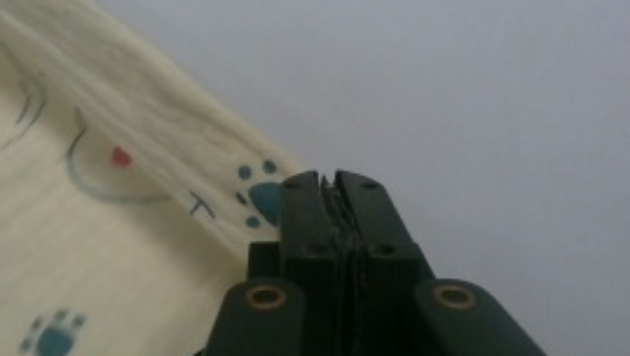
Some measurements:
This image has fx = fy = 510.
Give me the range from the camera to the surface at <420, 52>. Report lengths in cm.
20.5 cm
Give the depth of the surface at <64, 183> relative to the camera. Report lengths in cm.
16.2 cm
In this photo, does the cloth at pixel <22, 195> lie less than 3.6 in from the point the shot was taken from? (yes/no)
no
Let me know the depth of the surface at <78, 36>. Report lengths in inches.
7.0 in
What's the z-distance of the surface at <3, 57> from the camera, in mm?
183 mm
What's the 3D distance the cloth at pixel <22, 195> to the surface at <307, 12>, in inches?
5.1 in
